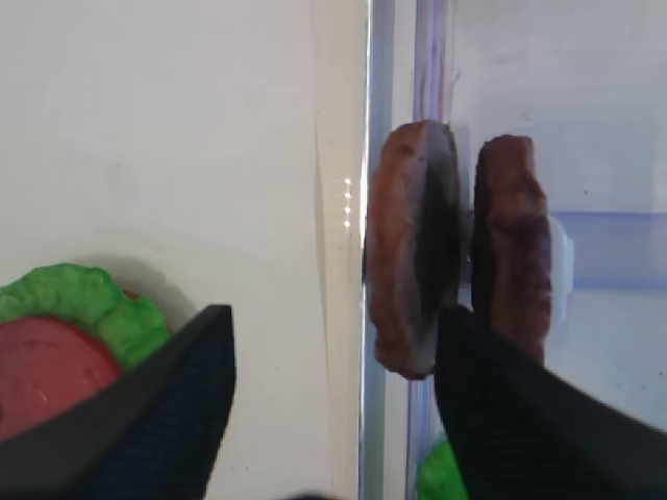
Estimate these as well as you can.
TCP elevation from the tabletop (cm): 12
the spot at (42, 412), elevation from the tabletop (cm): 3
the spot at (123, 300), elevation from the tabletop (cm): 2
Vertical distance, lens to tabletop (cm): 24
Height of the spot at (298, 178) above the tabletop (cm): 0
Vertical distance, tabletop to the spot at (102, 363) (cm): 3
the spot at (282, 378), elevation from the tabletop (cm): 0
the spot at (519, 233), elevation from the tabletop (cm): 9
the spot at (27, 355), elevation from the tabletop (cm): 3
